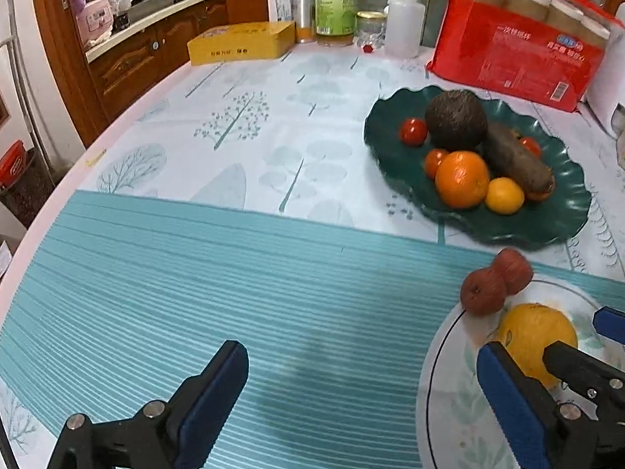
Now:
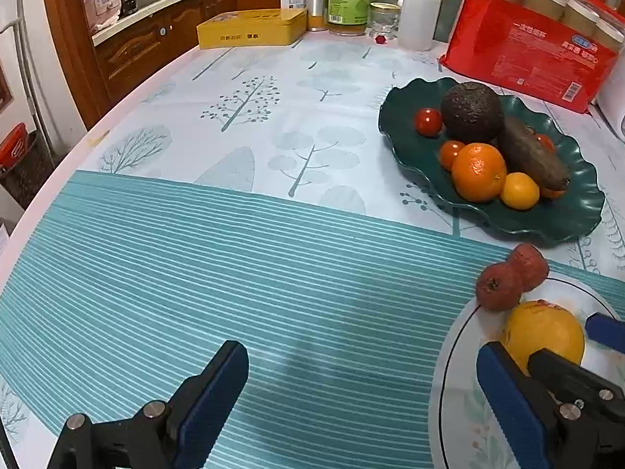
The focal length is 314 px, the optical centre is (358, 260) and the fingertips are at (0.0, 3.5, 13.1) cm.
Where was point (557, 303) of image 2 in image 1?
[545, 304]
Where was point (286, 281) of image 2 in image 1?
[278, 293]
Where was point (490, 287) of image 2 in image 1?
[474, 293]
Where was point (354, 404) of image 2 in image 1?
[344, 408]
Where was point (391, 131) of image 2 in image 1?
[377, 143]
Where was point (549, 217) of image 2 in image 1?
[536, 219]
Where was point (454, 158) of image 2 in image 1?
[437, 167]
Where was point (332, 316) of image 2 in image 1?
[323, 326]
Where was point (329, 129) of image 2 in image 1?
[317, 143]
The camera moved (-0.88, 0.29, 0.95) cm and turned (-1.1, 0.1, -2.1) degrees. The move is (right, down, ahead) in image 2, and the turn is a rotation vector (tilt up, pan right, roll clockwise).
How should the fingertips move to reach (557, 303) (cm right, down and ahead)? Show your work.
Same point in image 1: (545, 304)
Lens distortion: too large to triangulate
Depth ≈ 20.1 cm
Right of the camera ≈ 14.9 cm
Down from the camera ≈ 3.2 cm
From the fingertips = (right, down, depth) − fingertips = (14.9, 3.2, 20.1) − (0.0, 3.5, 13.1) = (14.9, -0.3, 7.0) cm
Between the fingers? no
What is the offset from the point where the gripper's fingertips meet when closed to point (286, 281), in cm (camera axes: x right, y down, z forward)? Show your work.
Same point in image 1: (278, 293)
Lens distortion: small
Corrected for the turn = (278, 293) rotated by (1.1, -0.1, 2.1) degrees = (277, 284)
Disparity in x = 277 − 286 = -9 px, too small to triangulate
Depth ≈ 19.2 cm
Right of the camera = (x − centre x) × depth ÷ focal length = (286 − 358) × 19.2 ÷ 314 = -4.4 cm
Down from the camera = (y − centre y) × depth ÷ focal length = (281 − 260) × 19.2 ÷ 314 = 1.3 cm
From the fingertips = (right, down, depth) − fingertips = (-4.4, 1.3, 19.2) − (0.0, 3.5, 13.1) = (-4.4, -2.2, 6.1) cm
Between the fingers? no
